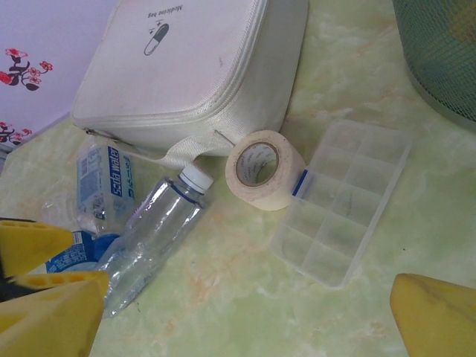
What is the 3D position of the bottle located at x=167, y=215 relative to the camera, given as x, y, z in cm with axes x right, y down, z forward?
(-6.9, 3.4, 27.5)

